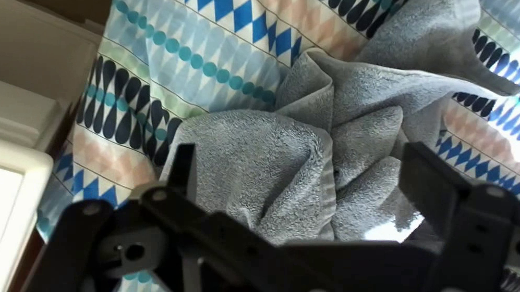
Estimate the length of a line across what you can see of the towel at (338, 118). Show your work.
Real size ≈ 25.9 cm
Opposite edges: (301, 54), (401, 227)
Apparent size = √((401 − 301)² + (227 − 54)²) = 200 px
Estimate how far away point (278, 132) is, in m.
0.42
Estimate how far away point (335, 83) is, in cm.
47.1
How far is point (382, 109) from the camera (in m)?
0.47
